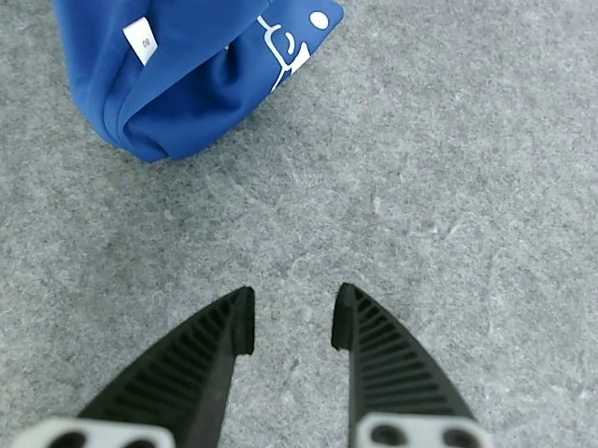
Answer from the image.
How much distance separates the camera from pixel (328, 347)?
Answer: 0.233 m.
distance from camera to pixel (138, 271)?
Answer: 0.226 m.
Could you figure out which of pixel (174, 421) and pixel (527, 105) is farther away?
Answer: Pixel (527, 105).
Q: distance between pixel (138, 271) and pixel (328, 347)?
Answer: 0.111 m.
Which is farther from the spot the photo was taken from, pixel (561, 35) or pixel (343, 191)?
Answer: Pixel (561, 35).
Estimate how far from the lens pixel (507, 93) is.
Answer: 0.275 m.
